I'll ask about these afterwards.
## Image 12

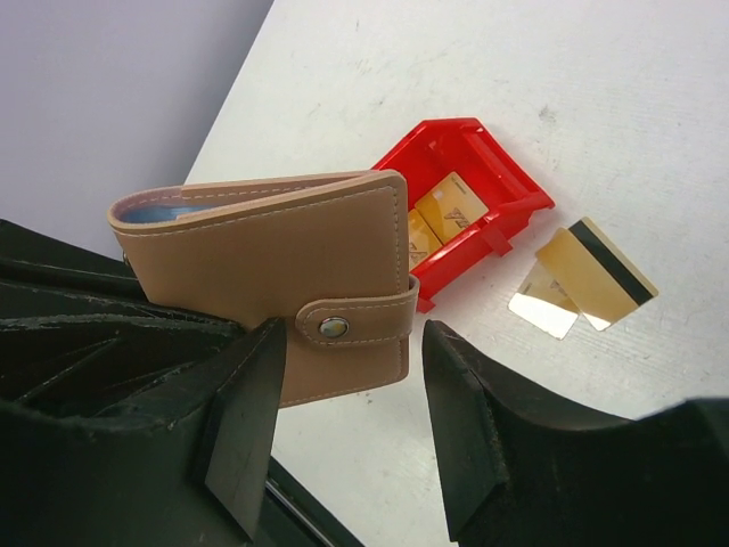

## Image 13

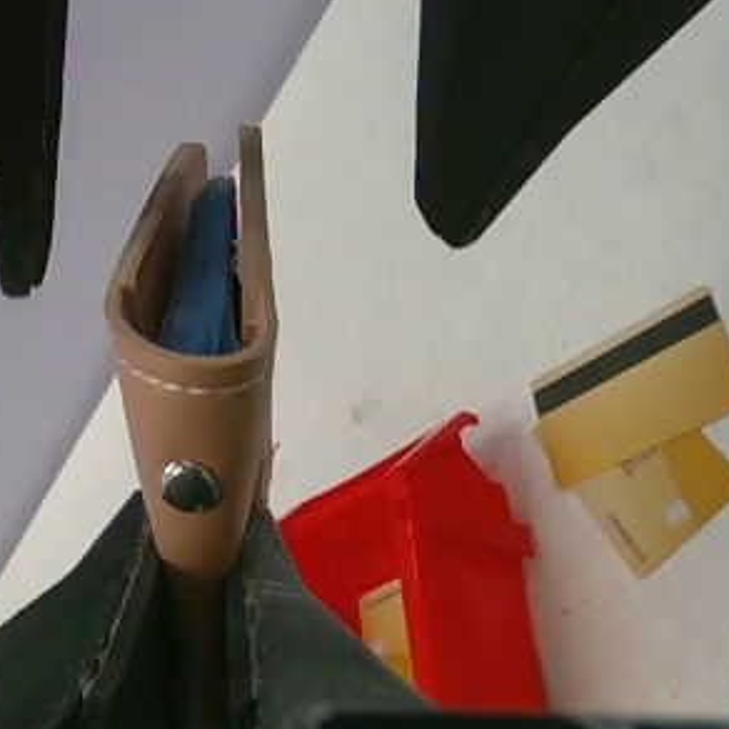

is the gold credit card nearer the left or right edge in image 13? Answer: right
